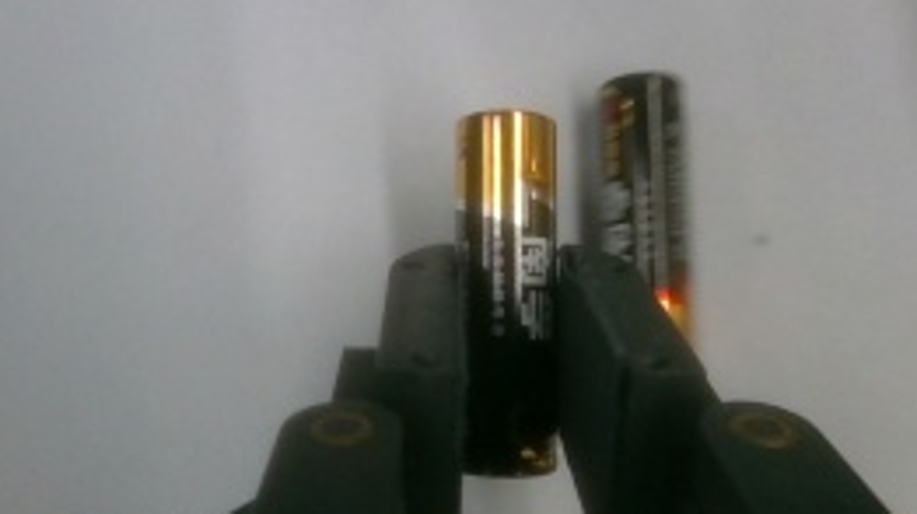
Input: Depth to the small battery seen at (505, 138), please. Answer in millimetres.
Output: 92 millimetres
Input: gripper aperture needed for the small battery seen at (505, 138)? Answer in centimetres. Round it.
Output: 1 centimetre
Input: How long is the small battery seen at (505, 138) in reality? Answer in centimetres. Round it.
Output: 4 centimetres
